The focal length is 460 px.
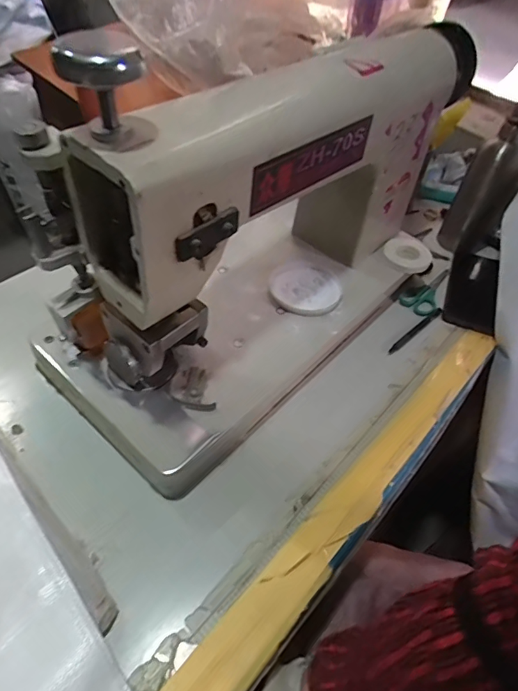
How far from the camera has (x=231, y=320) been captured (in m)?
0.54

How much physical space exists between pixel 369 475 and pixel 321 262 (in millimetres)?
289

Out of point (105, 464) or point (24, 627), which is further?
point (105, 464)

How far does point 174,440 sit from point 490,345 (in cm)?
45.3

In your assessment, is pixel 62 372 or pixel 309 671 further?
pixel 62 372

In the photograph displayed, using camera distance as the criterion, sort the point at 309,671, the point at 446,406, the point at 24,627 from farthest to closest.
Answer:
the point at 446,406
the point at 309,671
the point at 24,627

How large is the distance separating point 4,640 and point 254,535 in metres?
0.21

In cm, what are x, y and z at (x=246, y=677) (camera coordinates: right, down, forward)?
(-1.0, 26.0, 35.7)

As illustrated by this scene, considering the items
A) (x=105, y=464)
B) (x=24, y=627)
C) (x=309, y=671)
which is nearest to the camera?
(x=24, y=627)

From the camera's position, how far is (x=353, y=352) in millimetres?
576

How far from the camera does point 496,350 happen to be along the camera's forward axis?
0.63m

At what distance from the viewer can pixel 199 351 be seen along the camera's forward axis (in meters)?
0.50

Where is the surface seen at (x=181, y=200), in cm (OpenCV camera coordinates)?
(-5.4, -10.2, 32.2)

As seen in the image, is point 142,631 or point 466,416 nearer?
point 142,631

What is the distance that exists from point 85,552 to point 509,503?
0.61 metres

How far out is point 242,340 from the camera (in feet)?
1.70

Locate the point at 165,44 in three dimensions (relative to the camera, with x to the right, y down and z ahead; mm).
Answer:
(-191, -618, 939)

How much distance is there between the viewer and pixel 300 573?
1.333ft

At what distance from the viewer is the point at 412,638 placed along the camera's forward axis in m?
0.35

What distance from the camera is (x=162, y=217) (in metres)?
0.31

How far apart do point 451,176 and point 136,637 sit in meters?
0.90

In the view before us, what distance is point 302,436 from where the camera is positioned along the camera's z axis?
514 millimetres

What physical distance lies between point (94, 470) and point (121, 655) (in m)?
0.16
